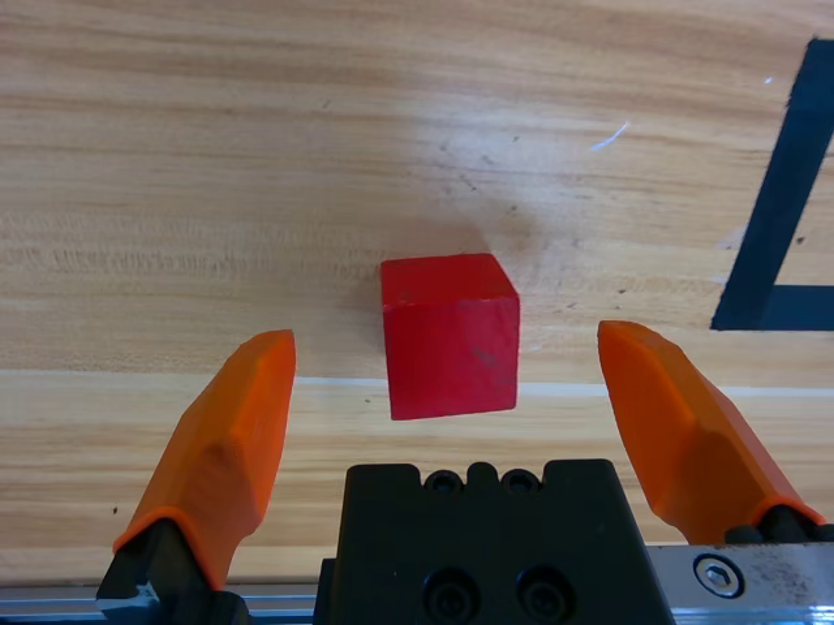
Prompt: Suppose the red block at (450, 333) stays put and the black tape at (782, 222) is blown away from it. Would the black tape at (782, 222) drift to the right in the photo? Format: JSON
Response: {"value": "yes"}

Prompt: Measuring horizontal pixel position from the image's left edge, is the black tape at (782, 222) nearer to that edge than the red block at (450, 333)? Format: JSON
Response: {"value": "no"}

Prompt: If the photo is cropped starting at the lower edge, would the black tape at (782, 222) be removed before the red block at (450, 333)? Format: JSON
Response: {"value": "no"}

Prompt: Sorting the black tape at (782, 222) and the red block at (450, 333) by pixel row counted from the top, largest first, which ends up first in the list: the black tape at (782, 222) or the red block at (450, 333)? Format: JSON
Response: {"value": "the red block"}

